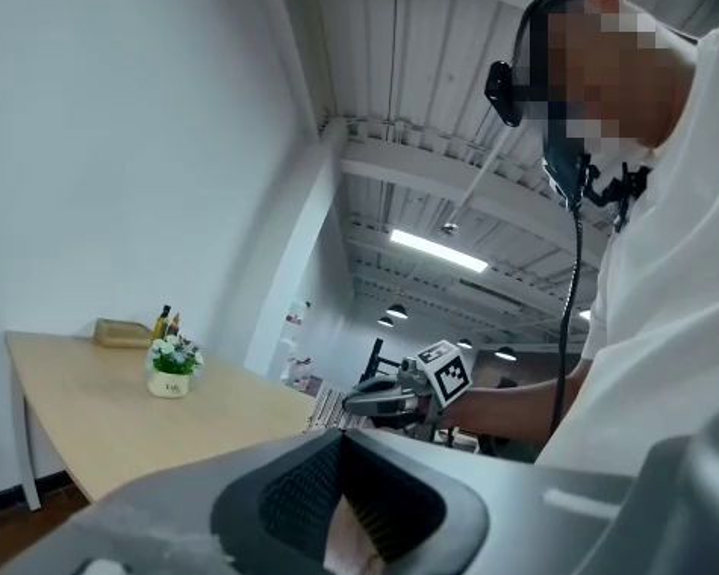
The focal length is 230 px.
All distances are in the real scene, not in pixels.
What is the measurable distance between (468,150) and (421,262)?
2.079 meters

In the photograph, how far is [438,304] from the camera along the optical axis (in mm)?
4483

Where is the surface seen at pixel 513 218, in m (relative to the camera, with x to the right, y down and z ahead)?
(1.466, -0.669, 1.982)

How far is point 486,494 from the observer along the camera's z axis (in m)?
0.047

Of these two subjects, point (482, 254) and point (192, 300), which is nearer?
point (192, 300)

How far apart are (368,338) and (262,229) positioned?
131.77 inches

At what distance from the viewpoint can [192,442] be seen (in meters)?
0.377

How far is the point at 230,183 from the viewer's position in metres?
1.170

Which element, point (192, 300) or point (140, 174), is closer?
point (140, 174)

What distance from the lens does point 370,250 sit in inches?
165.41

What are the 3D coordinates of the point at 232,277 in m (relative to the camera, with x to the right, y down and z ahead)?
(-0.878, -0.081, 1.450)

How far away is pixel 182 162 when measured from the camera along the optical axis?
809mm

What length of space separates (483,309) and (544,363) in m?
2.348

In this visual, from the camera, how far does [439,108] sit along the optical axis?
162.8 cm

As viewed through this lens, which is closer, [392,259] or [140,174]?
[140,174]

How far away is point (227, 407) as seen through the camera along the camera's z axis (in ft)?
2.028

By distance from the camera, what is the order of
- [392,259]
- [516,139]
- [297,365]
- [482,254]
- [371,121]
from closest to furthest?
[516,139] → [371,121] → [297,365] → [482,254] → [392,259]

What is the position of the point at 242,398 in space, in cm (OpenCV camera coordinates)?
(-43.9, 42.2, 74.1)

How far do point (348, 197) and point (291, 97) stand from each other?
184.8 centimetres

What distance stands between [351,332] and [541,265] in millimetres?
3422

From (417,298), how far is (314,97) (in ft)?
12.492

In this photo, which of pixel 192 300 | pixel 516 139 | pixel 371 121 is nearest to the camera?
pixel 192 300

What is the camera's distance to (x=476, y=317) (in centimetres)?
438.7
